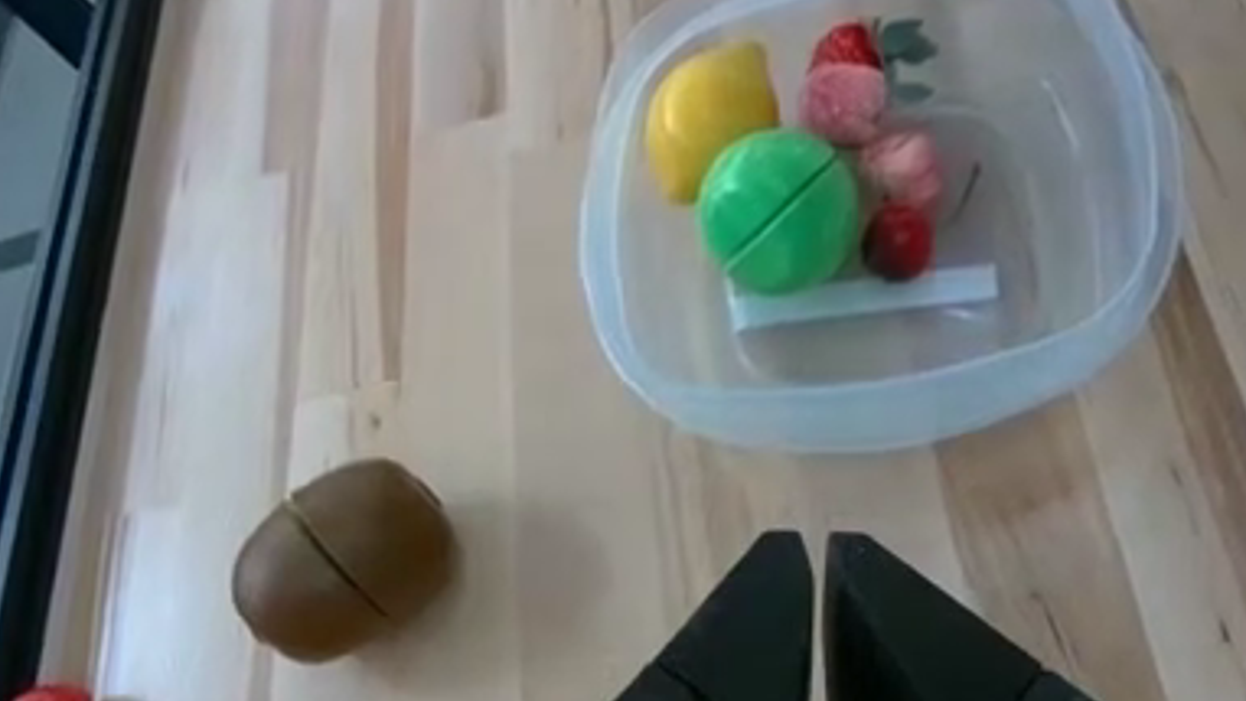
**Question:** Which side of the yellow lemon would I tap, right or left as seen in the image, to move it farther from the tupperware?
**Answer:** right

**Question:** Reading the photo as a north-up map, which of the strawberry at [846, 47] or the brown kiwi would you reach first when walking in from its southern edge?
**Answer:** the brown kiwi

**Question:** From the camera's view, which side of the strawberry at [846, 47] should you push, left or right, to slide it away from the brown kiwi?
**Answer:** left

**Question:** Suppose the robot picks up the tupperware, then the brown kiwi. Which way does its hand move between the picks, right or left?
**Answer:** left

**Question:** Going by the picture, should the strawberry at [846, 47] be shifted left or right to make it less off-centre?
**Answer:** left

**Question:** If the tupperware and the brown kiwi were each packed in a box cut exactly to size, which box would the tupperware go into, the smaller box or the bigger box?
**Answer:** the bigger box

